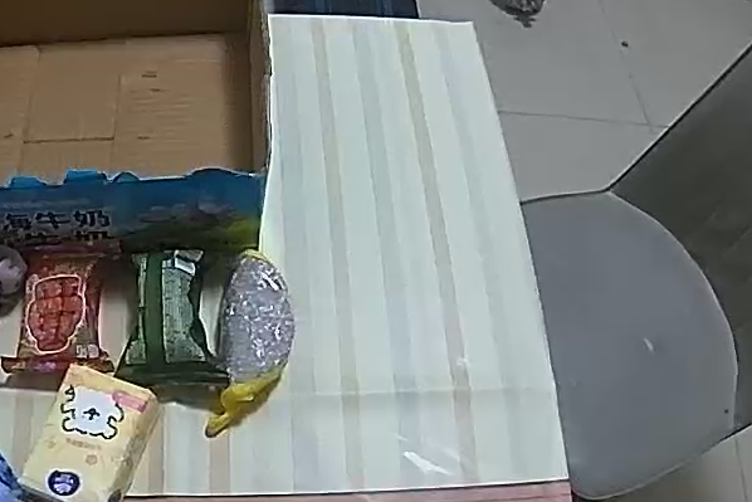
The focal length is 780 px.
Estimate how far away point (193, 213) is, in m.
0.50
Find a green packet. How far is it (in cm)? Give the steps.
Pixel: (166, 351)
Edges: (161, 251), (173, 389)
Size in the image = sqrt((173 - 161)^2 + (389 - 251)^2) = 139 px
Real size: about 8.9 cm
Distance = focal length * real size / size in the image = 780 * 8.9 / 139 = 49.9 cm
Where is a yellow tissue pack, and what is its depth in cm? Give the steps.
Pixel: (82, 459)
Edges: (45, 424), (136, 464)
Size in the image = sqrt((136 - 45)^2 + (464 - 424)^2) = 99 px
Real size: about 6.0 cm
Distance = focal length * real size / size in the image = 780 * 6.0 / 99 = 47.3 cm
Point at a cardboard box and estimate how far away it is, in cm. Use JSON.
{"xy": [89, 91], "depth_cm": 61.3}
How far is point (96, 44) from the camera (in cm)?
63.6
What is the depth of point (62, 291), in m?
0.51
